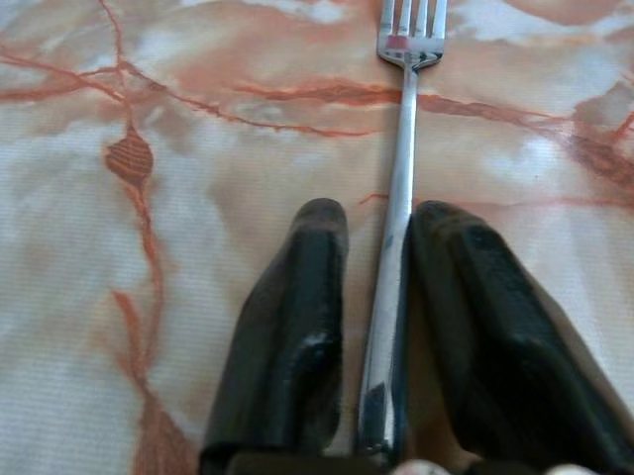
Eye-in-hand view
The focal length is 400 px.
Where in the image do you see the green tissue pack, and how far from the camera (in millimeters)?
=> This photo doesn't show any green tissue pack.
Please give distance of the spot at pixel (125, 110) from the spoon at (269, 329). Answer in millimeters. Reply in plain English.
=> I can't answer that: there isn't a spoon in the photo.
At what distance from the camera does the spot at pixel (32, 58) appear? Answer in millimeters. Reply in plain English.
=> From the lens, the spot at pixel (32, 58) is about 150 millimetres away.
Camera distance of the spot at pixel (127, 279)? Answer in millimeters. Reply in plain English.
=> From the lens, the spot at pixel (127, 279) is about 99 millimetres away.
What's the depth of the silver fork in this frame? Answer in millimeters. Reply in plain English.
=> The picture puts the silver fork at a depth of 109 millimetres.
